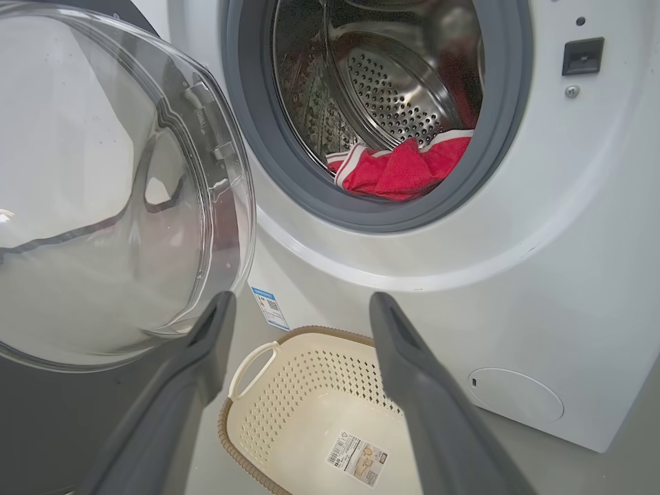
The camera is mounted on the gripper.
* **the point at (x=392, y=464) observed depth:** 0.462 m
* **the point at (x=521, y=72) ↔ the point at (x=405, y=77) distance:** 0.402 m
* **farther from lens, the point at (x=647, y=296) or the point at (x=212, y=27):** the point at (x=212, y=27)
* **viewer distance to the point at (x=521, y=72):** 0.255 m
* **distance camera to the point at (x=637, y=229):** 0.259 m
